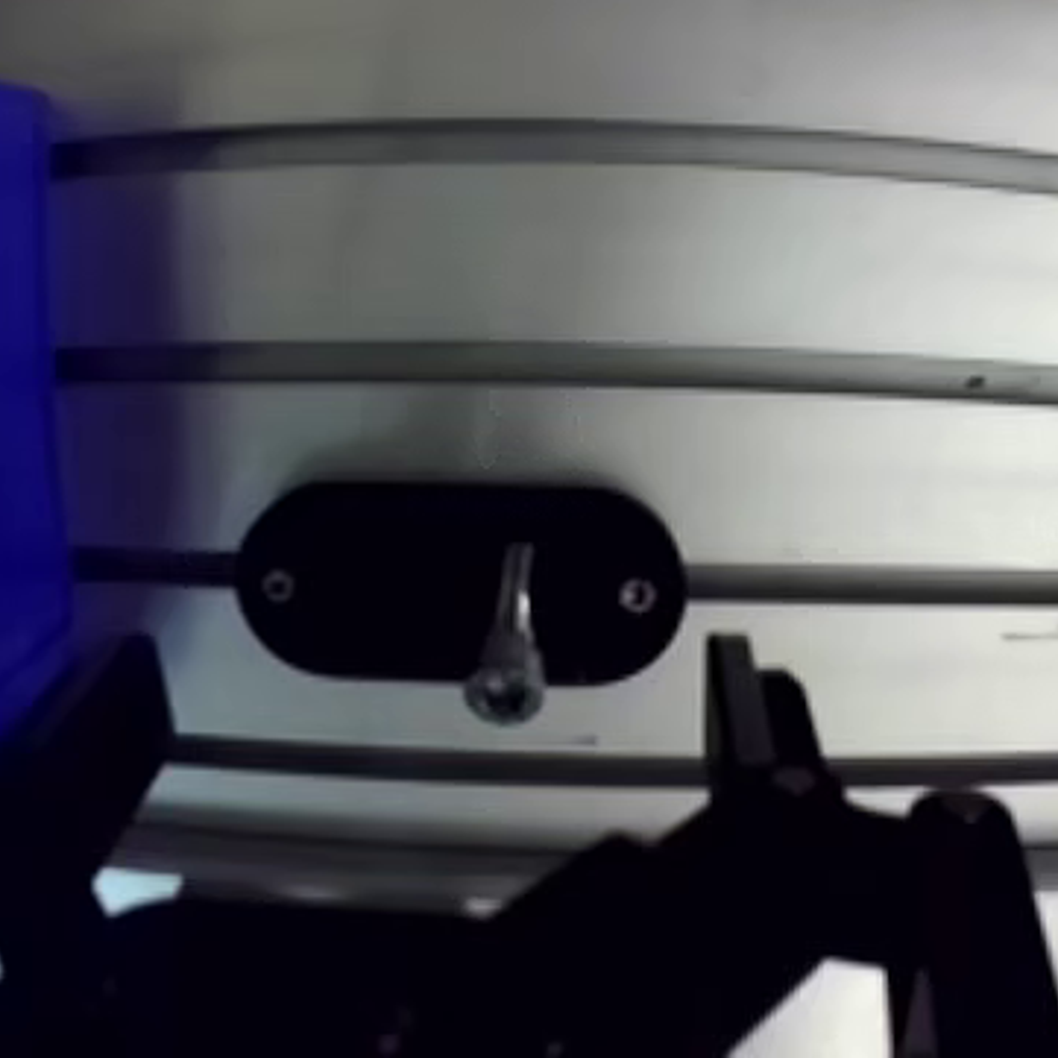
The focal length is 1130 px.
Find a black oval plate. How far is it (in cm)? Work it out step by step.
Pixel: (370, 558)
Edges: (238, 578), (684, 588)
Size in pixels = sqrt((684 - 238)**2 + (588 - 578)**2) = 446 px
Real size ~ 10.3 cm
Distance from the camera = focal length * real size / size in pixels = 1130 * 10.3 / 446 = 26.1 cm
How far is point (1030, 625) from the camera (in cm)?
26.7
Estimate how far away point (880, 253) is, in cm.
24.2
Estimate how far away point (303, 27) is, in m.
0.225
